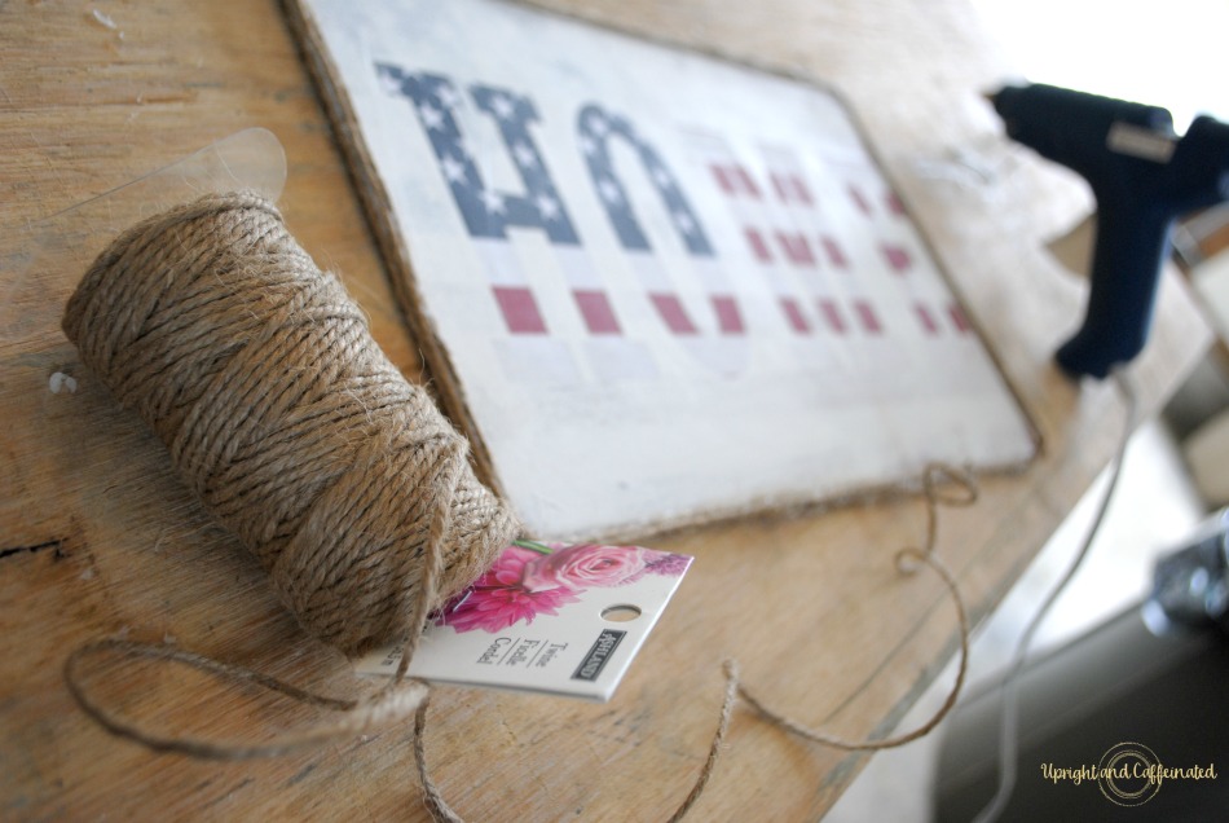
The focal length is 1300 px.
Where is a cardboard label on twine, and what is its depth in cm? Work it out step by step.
Location: (546, 621)
Edges: (360, 673), (688, 567)
Apparent span = √((688 - 360)² + (673 - 567)²) = 345 px
Actual span ≈ 7.7 cm
Depth = focal length · actual span / apparent span = 1300 · 7.7 / 345 = 29.0 cm
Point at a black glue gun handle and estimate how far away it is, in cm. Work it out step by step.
Location: (1119, 289)
Edges: (1092, 375), (1146, 206)
Apparent span = √((1146 - 1092)² + (375 - 206)²) = 177 px
Actual span ≈ 7.7 cm
Depth = focal length · actual span / apparent span = 1300 · 7.7 / 177 = 56.6 cm
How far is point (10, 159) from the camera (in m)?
0.312
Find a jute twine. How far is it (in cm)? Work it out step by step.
Location: (285, 416)
Edges: (130, 229), (440, 602)
Apparent span = √((440 - 130)² + (602 - 229)²) = 485 px
Actual span ≈ 10.6 cm
Depth = focal length · actual span / apparent span = 1300 · 10.6 / 485 = 28.4 cm
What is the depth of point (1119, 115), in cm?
55.5
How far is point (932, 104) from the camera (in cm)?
66.3
